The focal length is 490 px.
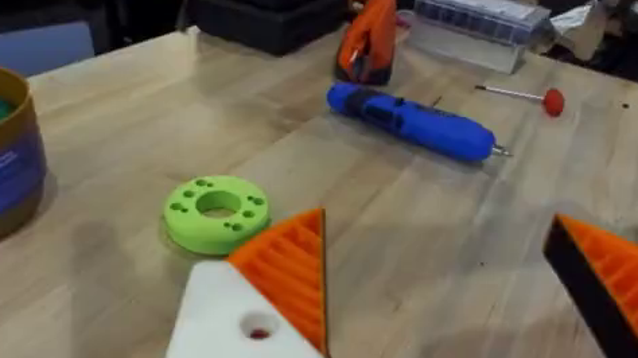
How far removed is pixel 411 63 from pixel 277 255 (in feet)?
2.245

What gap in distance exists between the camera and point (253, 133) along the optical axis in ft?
1.840

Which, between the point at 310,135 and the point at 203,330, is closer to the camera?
the point at 203,330

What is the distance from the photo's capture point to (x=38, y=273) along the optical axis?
359 mm

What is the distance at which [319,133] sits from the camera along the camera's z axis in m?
0.578

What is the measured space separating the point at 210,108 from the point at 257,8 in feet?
0.723

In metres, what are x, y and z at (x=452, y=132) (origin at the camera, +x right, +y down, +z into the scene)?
(0.147, -0.050, 0.540)

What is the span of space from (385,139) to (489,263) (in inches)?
8.43

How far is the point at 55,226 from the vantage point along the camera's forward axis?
1.318 feet

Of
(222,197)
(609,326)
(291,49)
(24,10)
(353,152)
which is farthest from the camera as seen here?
(24,10)

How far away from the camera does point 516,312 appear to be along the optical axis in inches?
14.90

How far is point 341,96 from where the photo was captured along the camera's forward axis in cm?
60.4

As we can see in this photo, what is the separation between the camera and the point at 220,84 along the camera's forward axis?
658 millimetres

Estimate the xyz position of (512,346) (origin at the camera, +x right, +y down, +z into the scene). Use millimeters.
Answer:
(141, 122, 350)

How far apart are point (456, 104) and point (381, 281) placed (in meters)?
0.379

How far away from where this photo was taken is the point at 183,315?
13.3 cm

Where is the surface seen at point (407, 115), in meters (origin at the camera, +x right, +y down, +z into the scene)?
(0.101, -0.072, 0.563)

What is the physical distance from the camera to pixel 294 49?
30.76 inches

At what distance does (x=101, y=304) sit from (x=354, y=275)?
19.0 cm

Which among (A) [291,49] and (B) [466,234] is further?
(A) [291,49]

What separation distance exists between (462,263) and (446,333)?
8.2 cm

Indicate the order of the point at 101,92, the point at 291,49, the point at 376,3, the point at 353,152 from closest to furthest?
the point at 353,152
the point at 101,92
the point at 376,3
the point at 291,49

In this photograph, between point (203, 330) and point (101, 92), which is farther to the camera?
point (101, 92)
